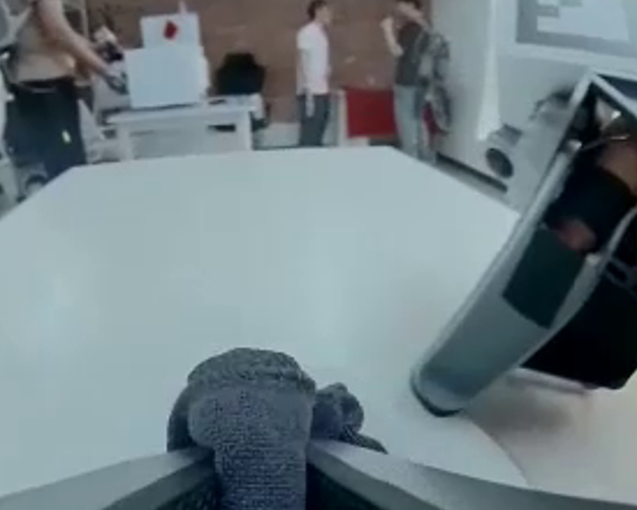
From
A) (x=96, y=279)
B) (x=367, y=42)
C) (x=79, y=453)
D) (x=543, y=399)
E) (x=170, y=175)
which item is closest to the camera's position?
(x=79, y=453)

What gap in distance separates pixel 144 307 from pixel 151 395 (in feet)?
0.266

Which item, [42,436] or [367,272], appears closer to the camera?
[42,436]

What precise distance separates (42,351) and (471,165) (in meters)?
4.310

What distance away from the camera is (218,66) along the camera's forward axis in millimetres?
3681

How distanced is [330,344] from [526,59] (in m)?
4.201

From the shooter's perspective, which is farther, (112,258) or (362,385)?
(112,258)

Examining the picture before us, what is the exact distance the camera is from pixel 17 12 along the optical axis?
3.181 ft

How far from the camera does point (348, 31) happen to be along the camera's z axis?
3873 mm

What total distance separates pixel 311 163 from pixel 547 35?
3.760 metres

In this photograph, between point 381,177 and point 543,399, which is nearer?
point 543,399

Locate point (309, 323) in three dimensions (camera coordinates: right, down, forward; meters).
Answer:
(-0.005, 0.045, 0.228)

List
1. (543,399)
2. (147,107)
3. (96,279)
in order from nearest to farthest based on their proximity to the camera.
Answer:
(543,399) < (96,279) < (147,107)

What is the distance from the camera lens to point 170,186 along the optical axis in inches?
17.81

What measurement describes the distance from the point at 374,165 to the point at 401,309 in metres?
0.383

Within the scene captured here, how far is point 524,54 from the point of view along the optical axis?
3.190 m

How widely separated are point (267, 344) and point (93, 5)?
15.096 feet

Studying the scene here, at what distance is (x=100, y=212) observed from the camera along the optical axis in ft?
1.192

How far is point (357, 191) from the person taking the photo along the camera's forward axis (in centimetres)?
46.5

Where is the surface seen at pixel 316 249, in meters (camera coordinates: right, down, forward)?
(-0.002, -0.005, 0.318)

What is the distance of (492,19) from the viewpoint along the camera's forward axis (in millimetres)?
3091

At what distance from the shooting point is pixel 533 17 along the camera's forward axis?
2938 millimetres

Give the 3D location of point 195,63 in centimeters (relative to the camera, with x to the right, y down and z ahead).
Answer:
(-51.7, -86.2, 138.9)
